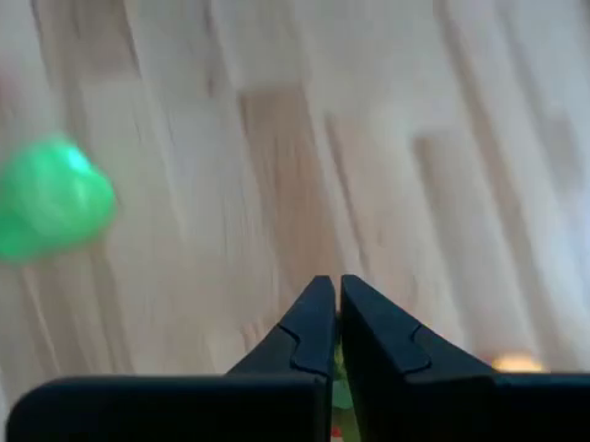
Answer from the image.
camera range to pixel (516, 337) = 22.6 centimeters.
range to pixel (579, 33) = 26.3 centimeters.
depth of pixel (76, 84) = 19.8 centimeters.
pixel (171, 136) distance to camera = 20.3 centimeters.
